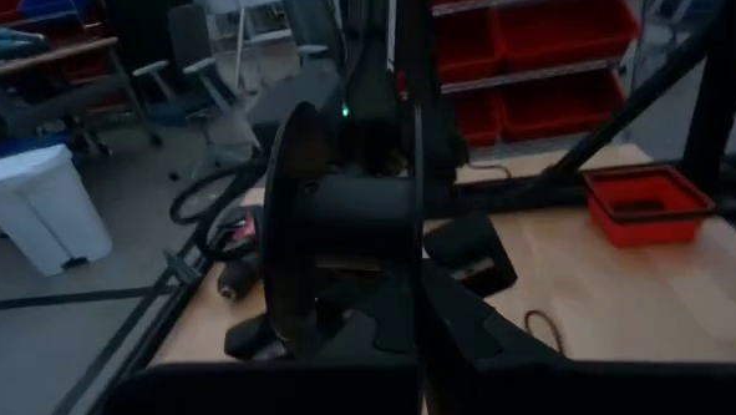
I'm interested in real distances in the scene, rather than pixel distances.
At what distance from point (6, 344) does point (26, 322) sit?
134 mm

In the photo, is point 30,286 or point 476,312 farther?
point 30,286

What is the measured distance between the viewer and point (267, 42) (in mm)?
4571

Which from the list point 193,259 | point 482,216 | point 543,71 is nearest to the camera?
point 482,216

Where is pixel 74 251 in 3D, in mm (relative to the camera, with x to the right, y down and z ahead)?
(-1602, 238, 2215)

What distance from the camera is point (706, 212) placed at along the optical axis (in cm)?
45.2

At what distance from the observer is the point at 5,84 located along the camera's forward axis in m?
2.871

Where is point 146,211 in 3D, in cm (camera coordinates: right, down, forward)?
(-145.9, 2.4, 267.5)

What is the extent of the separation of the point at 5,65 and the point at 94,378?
7.993 ft

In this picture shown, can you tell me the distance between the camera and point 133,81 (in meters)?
3.552

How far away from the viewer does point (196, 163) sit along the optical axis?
3.260m

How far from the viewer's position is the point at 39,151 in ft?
6.983

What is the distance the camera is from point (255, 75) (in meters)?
4.484

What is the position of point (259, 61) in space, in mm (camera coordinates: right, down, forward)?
(-1228, -1655, 4589)

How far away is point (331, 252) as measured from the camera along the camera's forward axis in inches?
4.68

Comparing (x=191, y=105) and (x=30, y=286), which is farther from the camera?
(x=191, y=105)

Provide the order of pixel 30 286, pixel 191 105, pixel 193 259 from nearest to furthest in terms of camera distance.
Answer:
1. pixel 193 259
2. pixel 30 286
3. pixel 191 105

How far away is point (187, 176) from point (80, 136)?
1496 mm

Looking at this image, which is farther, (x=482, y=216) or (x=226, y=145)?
(x=226, y=145)

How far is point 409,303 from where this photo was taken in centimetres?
7.7

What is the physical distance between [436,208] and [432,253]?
40.2 cm

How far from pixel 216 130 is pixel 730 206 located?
3535 millimetres

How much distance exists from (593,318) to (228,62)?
4639 mm
